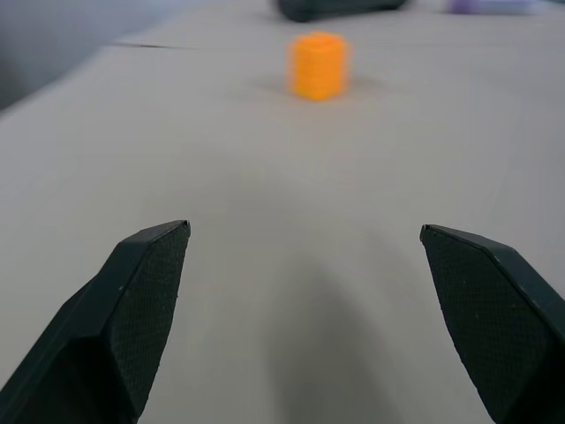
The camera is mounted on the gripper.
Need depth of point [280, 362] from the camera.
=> 111 mm
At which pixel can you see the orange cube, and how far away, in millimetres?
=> [318, 64], 262 mm
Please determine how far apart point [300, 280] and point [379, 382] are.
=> 46 mm
